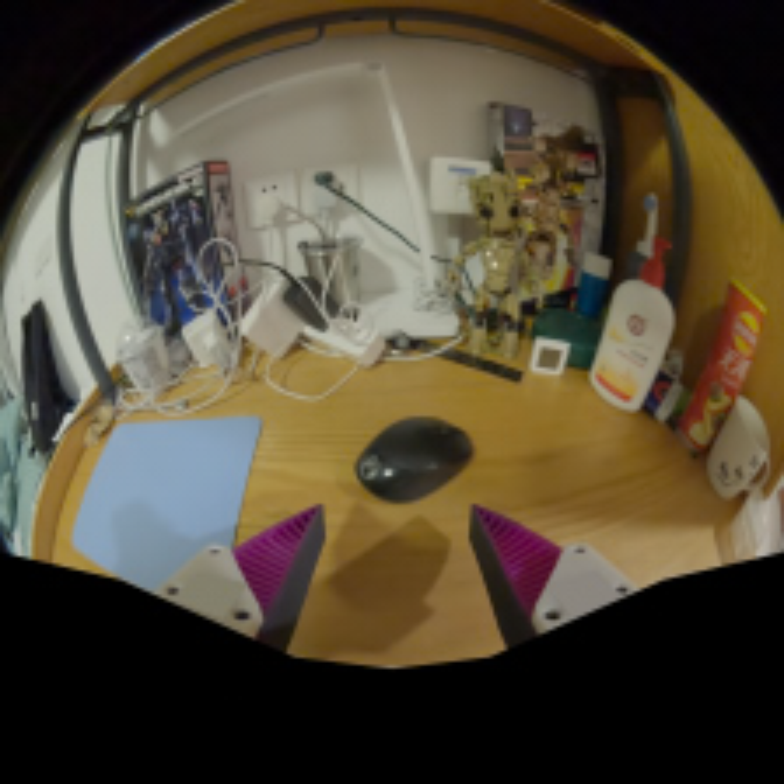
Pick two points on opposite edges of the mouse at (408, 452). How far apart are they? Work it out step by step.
Real size ≈ 6.0 cm
Edge pixels: (385, 429), (440, 484)
Size in the image = sqrt((440 - 385)^2 + (484 - 429)^2) = 78 px
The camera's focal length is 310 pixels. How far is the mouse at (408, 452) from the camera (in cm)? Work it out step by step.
Distance from the camera = focal length * real size / size in the image = 310 * 6.0 / 78 = 23.8 cm
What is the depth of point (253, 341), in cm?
35.6
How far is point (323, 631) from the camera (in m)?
0.15
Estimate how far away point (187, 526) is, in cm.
20.2
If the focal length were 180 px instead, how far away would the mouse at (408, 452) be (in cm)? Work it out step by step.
Distance from the camera = focal length * real size / size in the image = 180 * 6.0 / 78 = 13.8 cm
